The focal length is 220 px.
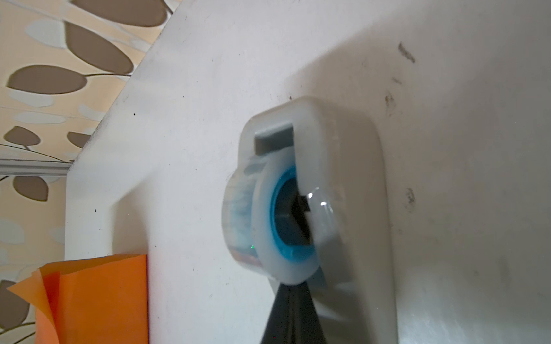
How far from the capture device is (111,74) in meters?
0.408

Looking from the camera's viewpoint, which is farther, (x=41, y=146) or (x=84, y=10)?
(x=41, y=146)

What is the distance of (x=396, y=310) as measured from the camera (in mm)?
102

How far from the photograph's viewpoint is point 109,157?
42.4 centimetres

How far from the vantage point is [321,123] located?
79 mm

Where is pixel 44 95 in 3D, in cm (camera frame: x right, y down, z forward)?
(-41.9, -13.2, 43.5)

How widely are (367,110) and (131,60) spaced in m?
0.424

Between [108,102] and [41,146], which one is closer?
[108,102]

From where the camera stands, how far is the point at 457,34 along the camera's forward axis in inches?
3.48

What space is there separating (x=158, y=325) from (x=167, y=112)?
229 millimetres

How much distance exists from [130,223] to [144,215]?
0.048 meters

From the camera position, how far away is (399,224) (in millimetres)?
102

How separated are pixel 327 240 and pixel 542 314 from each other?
7.9 centimetres

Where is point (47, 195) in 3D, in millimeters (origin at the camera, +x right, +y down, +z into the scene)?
(-661, 64, 704)

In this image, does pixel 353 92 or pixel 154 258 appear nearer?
pixel 353 92

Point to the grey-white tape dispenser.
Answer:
(345, 176)

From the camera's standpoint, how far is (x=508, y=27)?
0.254ft

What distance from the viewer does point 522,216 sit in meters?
0.075
